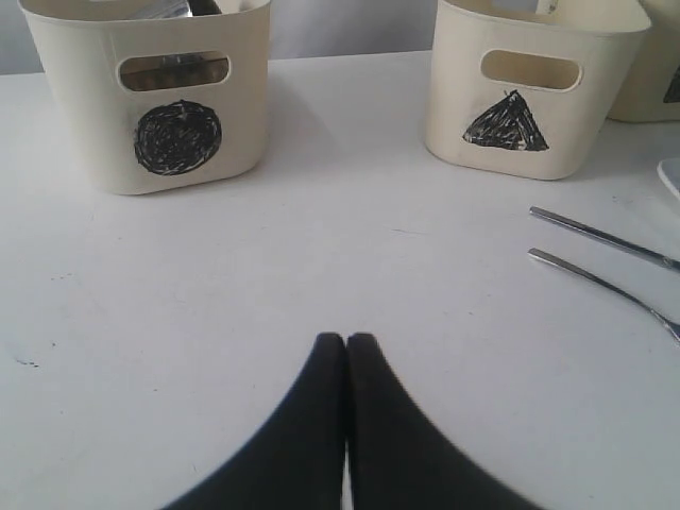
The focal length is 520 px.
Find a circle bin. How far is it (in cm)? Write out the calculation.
Location: (150, 95)
Edge pixels: (57, 97), (266, 97)
Size in the image = 266 - 57 = 209 px
Real size ~ 14.9 cm
Distance from the camera = focal length * real size / size in the image = 520 * 14.9 / 209 = 37.1 cm
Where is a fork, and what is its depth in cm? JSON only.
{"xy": [606, 284], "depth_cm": 38.2}
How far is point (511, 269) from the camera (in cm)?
38.8
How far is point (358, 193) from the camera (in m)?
0.458
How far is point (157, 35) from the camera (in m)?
0.344
